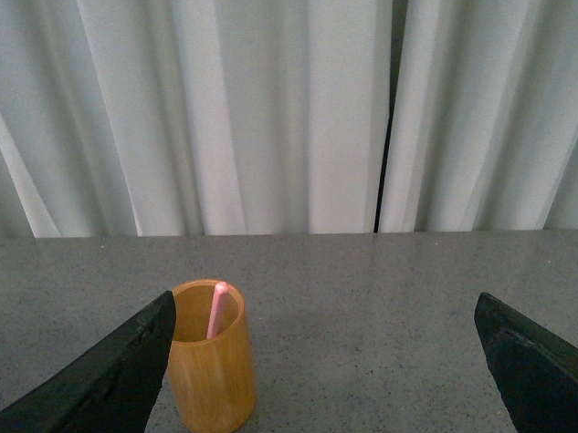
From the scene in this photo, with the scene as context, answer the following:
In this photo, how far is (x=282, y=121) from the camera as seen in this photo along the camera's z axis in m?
0.592

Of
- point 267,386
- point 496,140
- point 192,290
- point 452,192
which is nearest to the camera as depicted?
point 192,290

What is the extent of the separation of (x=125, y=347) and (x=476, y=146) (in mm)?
635

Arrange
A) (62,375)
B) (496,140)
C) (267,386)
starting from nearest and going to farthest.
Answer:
(62,375)
(267,386)
(496,140)

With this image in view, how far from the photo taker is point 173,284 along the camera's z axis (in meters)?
0.546

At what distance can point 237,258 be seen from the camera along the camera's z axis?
60.4 centimetres

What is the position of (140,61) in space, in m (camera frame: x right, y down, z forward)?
(-0.213, -0.223, 0.520)

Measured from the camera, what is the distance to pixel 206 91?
0.540 m

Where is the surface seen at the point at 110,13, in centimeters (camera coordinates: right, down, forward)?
(-23.7, -27.0, 48.0)

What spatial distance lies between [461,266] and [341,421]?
0.337m

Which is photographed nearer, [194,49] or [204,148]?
[194,49]

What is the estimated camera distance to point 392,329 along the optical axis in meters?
0.460

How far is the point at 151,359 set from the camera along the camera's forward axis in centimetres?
8.6

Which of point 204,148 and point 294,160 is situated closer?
point 204,148

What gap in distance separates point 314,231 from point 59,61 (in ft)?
1.630

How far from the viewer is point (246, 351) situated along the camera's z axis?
32.2cm

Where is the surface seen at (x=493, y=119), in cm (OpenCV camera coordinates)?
(31.8, -15.1, 56.3)

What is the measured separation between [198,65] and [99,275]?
35.8cm

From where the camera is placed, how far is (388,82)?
55.4cm

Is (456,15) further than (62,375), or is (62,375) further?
(456,15)

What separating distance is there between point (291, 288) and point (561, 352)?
0.472 meters

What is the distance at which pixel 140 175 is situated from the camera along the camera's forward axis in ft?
1.977

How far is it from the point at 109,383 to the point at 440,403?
0.390m
